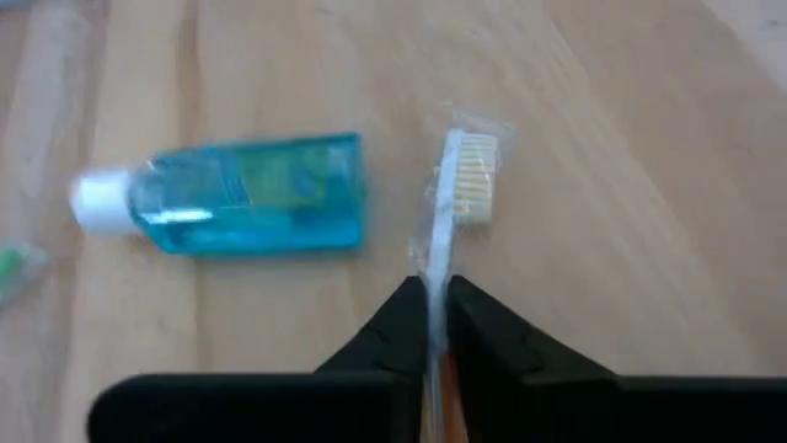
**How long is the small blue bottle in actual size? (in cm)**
8.3 cm

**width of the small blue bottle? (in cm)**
3.0 cm

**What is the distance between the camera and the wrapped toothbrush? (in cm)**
10.9 cm

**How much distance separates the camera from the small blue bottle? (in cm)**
10.4 cm

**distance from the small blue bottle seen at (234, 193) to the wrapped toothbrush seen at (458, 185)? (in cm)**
6.0 cm

